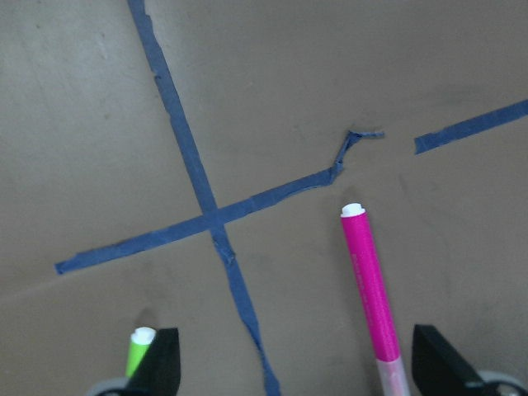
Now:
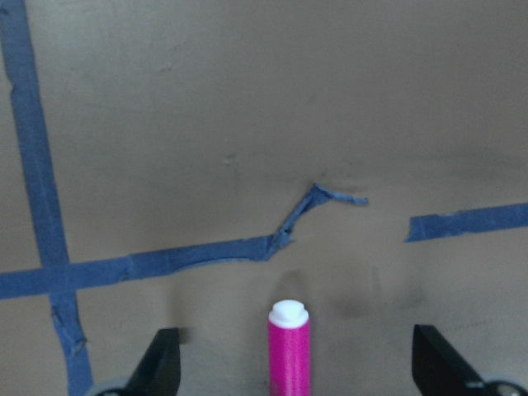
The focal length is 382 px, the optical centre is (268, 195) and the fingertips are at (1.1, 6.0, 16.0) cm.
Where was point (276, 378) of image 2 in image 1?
[354, 251]
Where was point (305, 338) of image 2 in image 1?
[366, 223]
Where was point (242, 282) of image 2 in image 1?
[320, 200]
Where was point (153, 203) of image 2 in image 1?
[257, 163]
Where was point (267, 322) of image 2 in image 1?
[340, 219]
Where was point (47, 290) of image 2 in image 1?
[208, 227]
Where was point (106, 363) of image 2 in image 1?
[249, 265]
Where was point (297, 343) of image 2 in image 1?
[362, 227]
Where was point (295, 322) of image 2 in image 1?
[358, 212]
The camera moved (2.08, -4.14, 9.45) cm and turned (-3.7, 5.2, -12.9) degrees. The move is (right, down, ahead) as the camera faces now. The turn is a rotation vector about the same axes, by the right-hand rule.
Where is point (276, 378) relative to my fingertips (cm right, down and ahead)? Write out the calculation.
Match in image 1: (354, 251)
Lens distortion: small
Corrected for the turn = (354, 251) rotated by (3.7, -5.2, 12.9) degrees = (306, 239)
Shift in y = 239 - 378 = -139 px
Pixels from centre = 239 - 195 = 44 px
Depth = (focal length × move down - pixels from centre × move ahead) / shift = (382 × (-4.14) - 44 × 9.45) / (-139) = (-1581.48 - 415.8) / (-139) = -1997.28 / (-139) = 14.4 cm
Right of the camera = (x - centre x) × depth / focal length = (276 - 268) × 14.4 / 382 = 0.3 cm
Down from the camera = (y - centre y) × depth / focal length = (378 - 195) × 14.4 / 382 = 6.9 cm
From the fingertips = (right, down, depth) - fingertips = (0.3, 6.9, 14.4) - (1.1, 6.0, 16.0) = (-0.8, 0.9, -1.6) cm
Between the fingers? yes
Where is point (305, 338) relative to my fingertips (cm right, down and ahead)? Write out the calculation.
Match in image 1: (366, 223)
Lens distortion: small
Corrected for the turn = (366, 223) rotated by (3.7, -5.2, 12.9) degrees = (324, 215)
Shift in y = 215 - 338 = -123 px
Pixels from centre = 215 - 195 = 20 px
Depth = (focal length × move down - pixels from centre × move ahead) / shift = (382 × (-4.14) - 20 × 9.45) / (-123) = (-1581.48 - 189) / (-123) = -1770.48 / (-123) = 14.4 cm
Right of the camera = (x - centre x) × depth / focal length = (305 - 268) × 14.4 / 382 = 1.4 cm
Down from the camera = (y - centre y) × depth / focal length = (338 - 195) × 14.4 / 382 = 5.4 cm
From the fingertips = (right, down, depth) - fingertips = (1.4, 5.4, 14.4) - (1.1, 6.0, 16.0) = (0.3, -0.6, -1.6) cm
Between the fingers? yes
